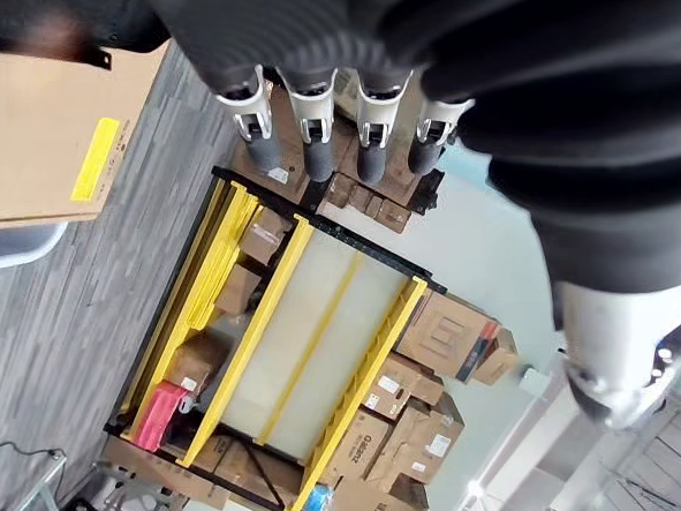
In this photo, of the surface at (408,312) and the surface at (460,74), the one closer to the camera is the surface at (460,74).
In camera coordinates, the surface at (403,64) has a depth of 0.07 meters.
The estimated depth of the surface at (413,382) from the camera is 2.17 meters.
